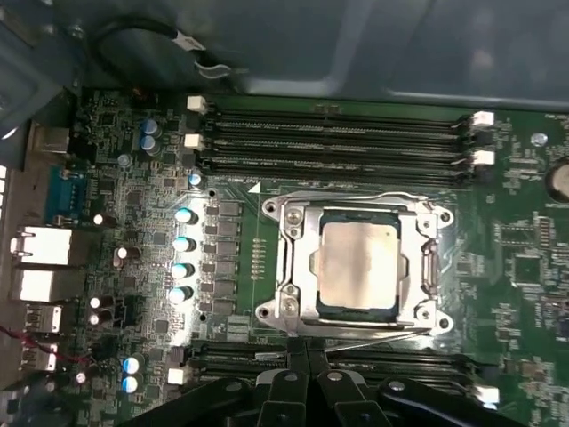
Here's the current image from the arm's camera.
[request] Work out how much farther the cover located at (426,268) lies from the camera than the spot at (395,40) does. Give it in m. Leave out the unit.
[reply] 0.036
[request] How far from the camera would you say the thin lever located at (378,342) is (m)? Leave out the unit.
[reply] 0.182
[request] From this vantage point, how far off is the spot at (146,107) (m)? Leave out the unit.
[reply] 0.196
[request] Could you estimate how far the spot at (425,309) is from the camera (m)? Leave out the unit.
[reply] 0.177
